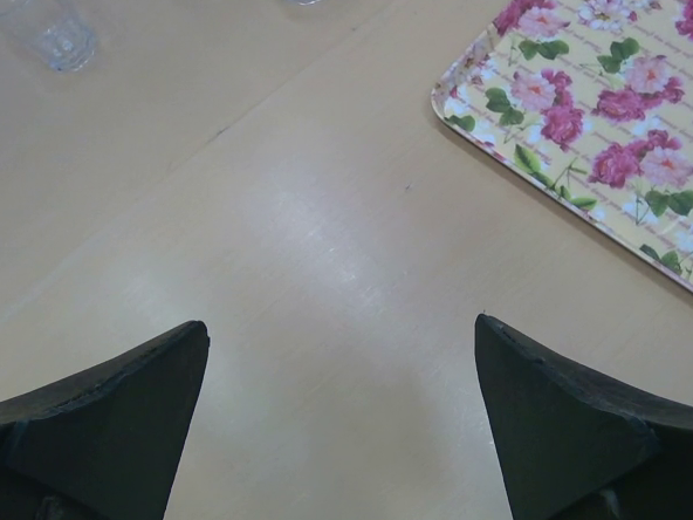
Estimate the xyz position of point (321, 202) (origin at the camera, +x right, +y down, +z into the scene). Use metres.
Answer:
(-0.019, -0.043, 0.345)

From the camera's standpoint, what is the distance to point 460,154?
34.3 cm

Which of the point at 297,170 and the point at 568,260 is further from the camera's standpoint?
the point at 297,170

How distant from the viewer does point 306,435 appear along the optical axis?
0.978ft

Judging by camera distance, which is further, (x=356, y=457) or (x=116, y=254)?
(x=116, y=254)

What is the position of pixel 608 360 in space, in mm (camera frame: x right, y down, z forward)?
(167, 64, 289)

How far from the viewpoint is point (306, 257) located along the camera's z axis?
0.33 meters

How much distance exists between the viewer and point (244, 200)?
353 millimetres

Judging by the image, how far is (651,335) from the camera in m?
0.29

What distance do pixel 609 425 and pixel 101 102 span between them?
441 millimetres

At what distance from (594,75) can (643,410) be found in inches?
13.58

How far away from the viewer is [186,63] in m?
0.40

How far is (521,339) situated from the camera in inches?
4.68

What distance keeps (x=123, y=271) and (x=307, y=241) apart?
141 millimetres

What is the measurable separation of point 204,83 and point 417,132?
18.3 cm

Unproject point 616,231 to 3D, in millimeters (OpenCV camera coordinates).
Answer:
(184, -20, 310)

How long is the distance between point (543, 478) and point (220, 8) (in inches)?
17.38

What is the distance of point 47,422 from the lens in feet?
0.24

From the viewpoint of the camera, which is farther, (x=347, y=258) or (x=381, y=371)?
(x=347, y=258)

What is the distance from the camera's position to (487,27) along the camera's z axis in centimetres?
37.2

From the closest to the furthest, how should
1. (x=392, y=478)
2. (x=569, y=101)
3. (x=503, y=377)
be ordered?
(x=503, y=377), (x=392, y=478), (x=569, y=101)

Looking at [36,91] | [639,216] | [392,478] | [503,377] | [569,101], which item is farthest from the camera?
[36,91]

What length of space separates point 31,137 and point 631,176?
1.556ft
